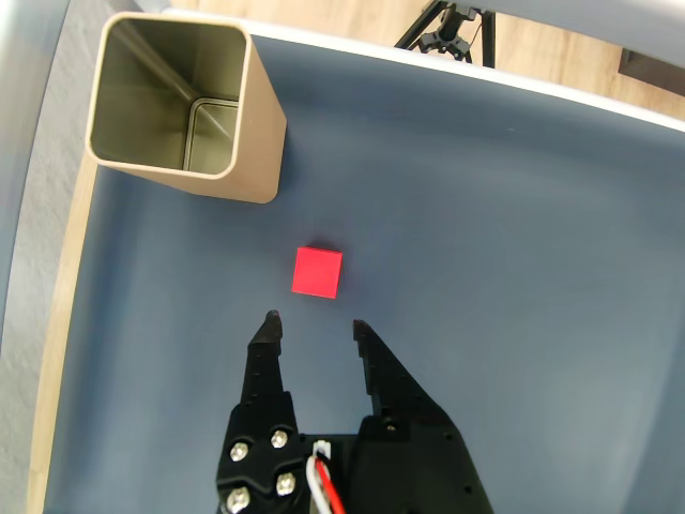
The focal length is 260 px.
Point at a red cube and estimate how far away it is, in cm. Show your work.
Position in the image: (326, 261)
Opposite edges: (294, 269), (339, 275)
Size in the image = sqrt((339 - 294)**2 + (275 - 269)**2) = 45 px
Actual size ~ 2.9 cm
Depth = focal length * actual size / size in the image = 260 * 2.9 / 45 = 16.8 cm
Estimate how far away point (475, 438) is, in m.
0.211
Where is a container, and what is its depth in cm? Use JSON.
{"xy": [186, 117], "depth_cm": 18.5}
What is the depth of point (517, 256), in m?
0.198
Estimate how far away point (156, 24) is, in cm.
12.5
